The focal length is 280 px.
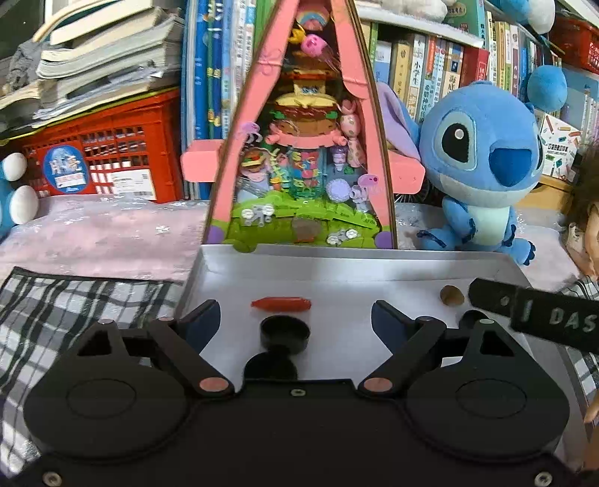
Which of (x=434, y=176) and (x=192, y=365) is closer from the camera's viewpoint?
(x=192, y=365)

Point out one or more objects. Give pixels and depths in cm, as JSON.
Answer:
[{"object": "pink sparkly cover", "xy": [112, 232], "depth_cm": 26.2}, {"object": "red stick", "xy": [280, 304], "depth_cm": 20.5}]

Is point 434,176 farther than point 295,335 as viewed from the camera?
Yes

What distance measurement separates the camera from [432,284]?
0.756 feet

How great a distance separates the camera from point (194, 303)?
19.0 centimetres

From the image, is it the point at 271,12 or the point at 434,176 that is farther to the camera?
the point at 434,176

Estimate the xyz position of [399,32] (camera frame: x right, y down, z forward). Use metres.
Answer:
(0.121, -0.243, 0.252)

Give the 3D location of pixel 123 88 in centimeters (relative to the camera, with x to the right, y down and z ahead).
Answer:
(-17.3, -14.7, 21.0)

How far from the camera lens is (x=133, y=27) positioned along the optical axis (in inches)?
7.18

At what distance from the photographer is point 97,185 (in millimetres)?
303

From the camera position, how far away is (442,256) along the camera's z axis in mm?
226

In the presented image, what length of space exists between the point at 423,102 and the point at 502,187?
0.531ft

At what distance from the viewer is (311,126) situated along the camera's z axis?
0.670 ft

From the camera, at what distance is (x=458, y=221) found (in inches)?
9.89

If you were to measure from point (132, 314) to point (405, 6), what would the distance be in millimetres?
427

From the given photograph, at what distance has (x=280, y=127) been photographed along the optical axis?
207 mm

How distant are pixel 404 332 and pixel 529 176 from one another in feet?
0.706

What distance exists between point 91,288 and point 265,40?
0.809ft
